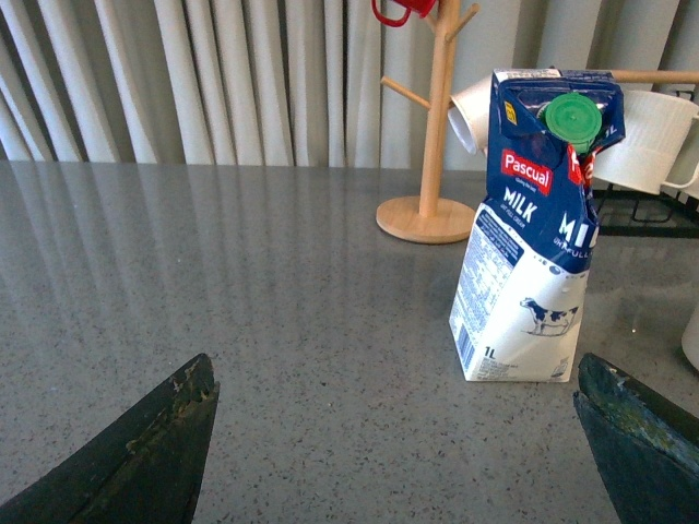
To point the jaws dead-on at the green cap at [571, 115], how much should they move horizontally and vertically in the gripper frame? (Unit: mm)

Right by 109 mm and up by 25 mm

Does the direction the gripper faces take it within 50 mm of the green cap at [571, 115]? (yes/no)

No

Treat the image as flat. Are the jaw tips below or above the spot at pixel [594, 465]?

Above

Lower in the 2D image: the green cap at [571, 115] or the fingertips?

The fingertips

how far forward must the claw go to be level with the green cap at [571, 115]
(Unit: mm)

161 mm

